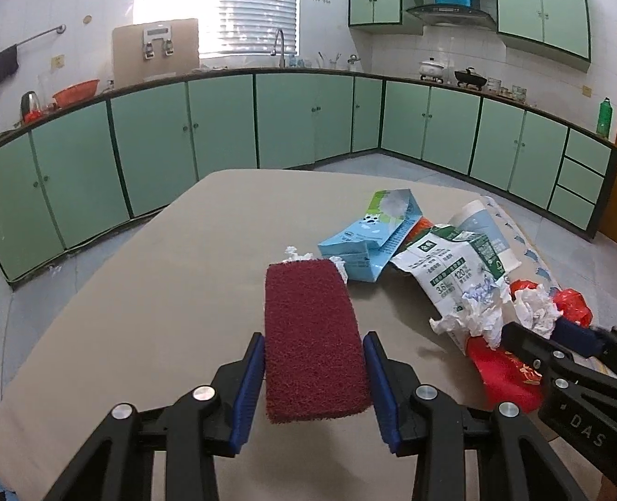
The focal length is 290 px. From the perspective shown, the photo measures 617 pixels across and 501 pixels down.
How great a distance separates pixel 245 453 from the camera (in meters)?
0.125

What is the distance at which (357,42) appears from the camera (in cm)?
237.2

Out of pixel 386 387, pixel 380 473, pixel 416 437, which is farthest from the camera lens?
pixel 380 473

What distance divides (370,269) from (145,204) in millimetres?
1529

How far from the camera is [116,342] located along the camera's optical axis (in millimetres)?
186

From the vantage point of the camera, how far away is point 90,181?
1.097 meters

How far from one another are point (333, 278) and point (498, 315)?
0.108m

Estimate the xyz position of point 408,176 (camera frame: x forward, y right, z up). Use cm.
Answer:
(202.0, 75.4, 57.2)

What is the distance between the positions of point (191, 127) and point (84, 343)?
1481mm

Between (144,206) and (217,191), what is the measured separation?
123.1 cm

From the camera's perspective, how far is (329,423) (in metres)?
0.142

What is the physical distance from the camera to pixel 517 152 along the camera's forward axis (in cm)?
156.3

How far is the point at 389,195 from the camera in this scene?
290 mm

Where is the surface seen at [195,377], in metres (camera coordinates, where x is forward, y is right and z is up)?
(0.167, -0.077, -0.085)

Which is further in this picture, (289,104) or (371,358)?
(289,104)

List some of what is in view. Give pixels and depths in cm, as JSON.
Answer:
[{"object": "table", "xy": [129, 321], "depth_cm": 20.7}]

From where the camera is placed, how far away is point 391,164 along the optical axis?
2.252 meters

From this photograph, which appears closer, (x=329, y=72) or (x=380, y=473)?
(x=380, y=473)
